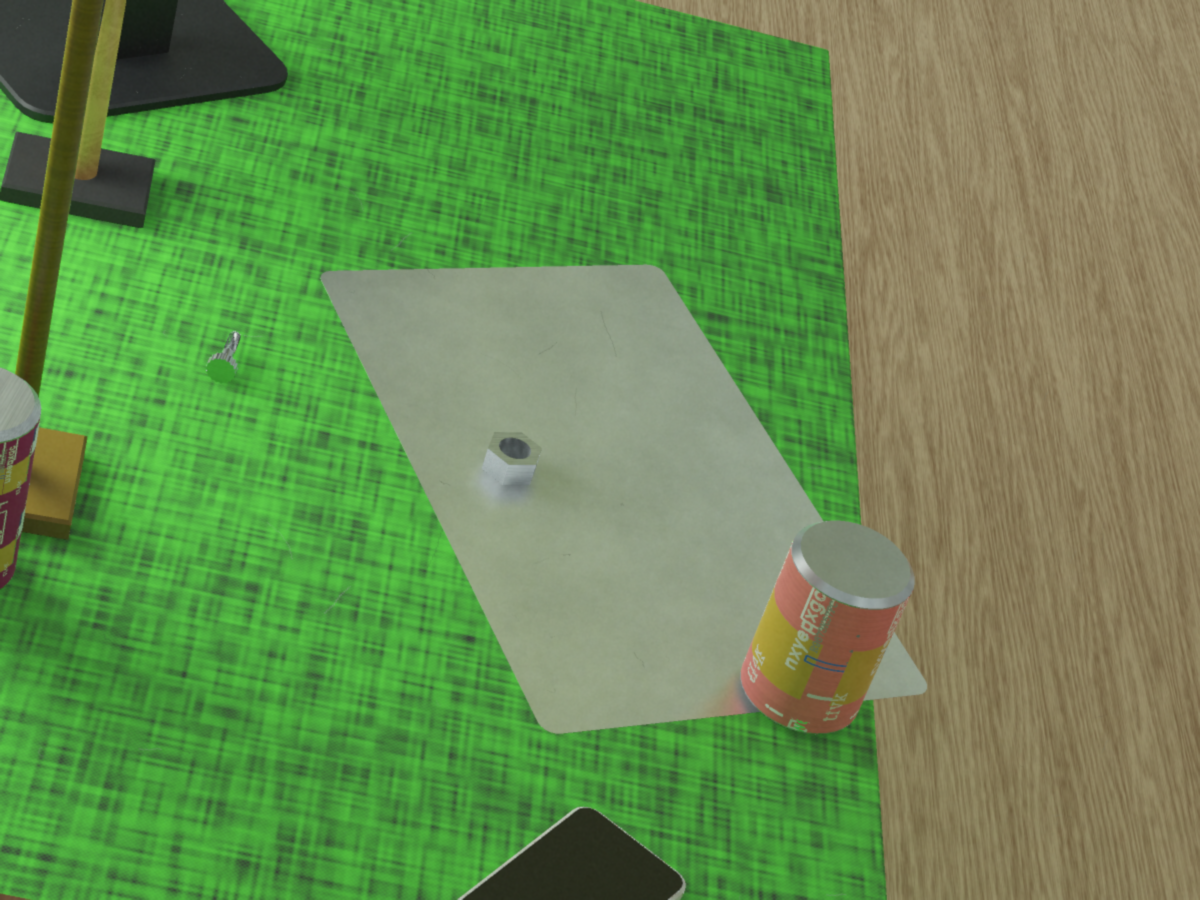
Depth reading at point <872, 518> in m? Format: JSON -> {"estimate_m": 2.80}
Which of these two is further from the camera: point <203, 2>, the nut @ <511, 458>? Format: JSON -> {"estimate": "point <203, 2>"}
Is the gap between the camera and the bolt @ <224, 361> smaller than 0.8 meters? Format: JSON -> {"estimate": false}
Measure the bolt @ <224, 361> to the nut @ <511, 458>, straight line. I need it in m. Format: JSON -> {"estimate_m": 0.19}
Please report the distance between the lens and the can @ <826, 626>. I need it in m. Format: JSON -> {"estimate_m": 1.46}
